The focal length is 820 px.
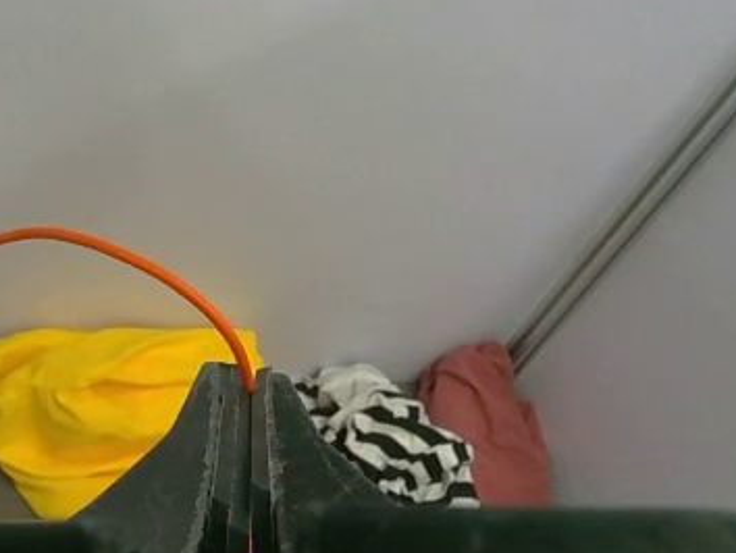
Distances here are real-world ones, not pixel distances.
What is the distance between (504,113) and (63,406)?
491 mm

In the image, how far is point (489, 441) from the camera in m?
1.011

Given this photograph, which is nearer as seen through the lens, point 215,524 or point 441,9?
point 215,524

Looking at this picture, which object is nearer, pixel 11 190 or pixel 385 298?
pixel 11 190

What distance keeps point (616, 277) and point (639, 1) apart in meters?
0.345

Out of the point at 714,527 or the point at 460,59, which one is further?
the point at 460,59

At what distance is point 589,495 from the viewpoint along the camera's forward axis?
1.016 m

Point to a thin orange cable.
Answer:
[77,240]

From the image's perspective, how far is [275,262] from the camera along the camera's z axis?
824 millimetres

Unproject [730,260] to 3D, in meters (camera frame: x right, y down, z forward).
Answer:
(0.371, -0.016, 0.890)

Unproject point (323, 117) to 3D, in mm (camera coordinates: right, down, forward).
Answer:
(-40, -139, 716)

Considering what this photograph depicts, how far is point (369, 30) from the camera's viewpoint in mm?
671

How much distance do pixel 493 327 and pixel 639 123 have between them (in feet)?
1.031

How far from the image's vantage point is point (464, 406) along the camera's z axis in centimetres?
101.9

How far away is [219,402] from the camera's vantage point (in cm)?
11.6

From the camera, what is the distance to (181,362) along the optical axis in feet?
2.529

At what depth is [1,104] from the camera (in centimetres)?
58.1

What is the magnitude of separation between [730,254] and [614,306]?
0.152m
